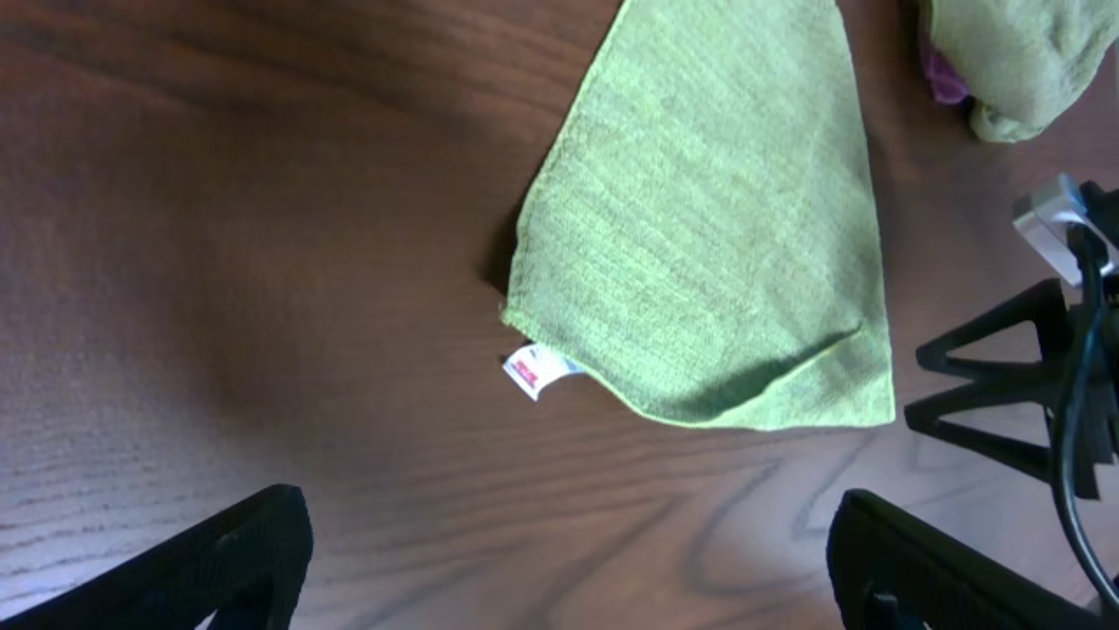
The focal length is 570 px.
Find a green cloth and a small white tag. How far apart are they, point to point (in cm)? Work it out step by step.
Green cloth: pixel (696, 279), depth ≈ 30.9 cm
Small white tag: pixel (537, 366), depth ≈ 25.7 cm
Gap across the image ≈ 9.4 cm
Depth gap = 30.9 - 25.7 = 5.2 cm
Distance = √(gap across the image² + depth gap²) = √(9.4² + 5.2²) = 10.7 cm
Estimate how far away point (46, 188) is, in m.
0.17
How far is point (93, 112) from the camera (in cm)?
17.4
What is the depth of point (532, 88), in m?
0.26
